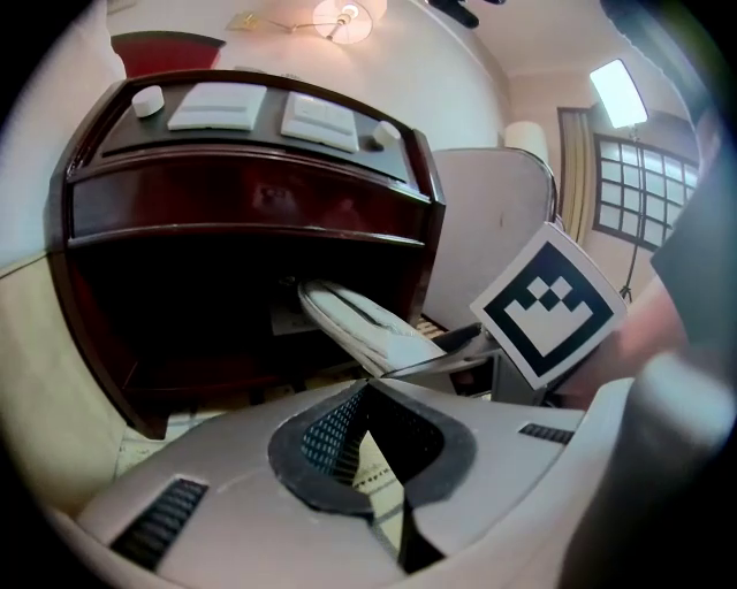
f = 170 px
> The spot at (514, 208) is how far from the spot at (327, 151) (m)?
0.505
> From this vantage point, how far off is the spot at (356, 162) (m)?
0.173
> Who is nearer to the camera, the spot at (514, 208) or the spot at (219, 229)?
spot at (219, 229)
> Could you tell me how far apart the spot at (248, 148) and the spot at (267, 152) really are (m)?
0.018
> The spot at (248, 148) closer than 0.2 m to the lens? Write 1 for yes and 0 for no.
1
